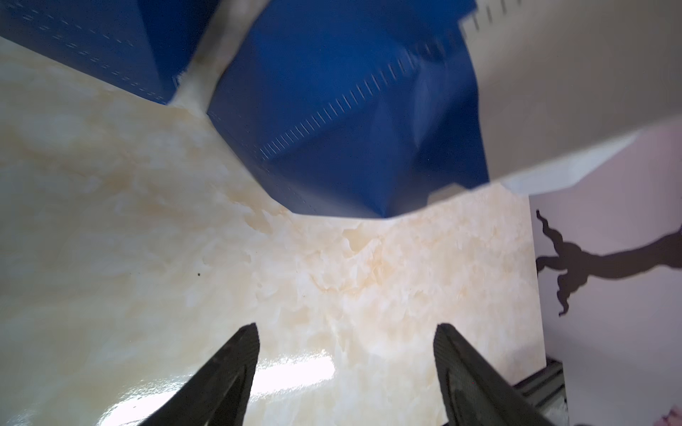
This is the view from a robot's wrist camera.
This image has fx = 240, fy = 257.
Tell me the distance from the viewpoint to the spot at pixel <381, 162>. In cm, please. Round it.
Around 12 cm.
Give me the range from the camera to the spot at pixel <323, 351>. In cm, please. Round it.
Approximately 24 cm.
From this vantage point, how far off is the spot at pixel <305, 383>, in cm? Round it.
About 22 cm.
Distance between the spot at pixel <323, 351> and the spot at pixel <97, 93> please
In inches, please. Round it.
11 in or so.
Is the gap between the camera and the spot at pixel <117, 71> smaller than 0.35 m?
yep
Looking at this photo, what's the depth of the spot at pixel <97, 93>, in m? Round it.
Looks like 0.17 m.
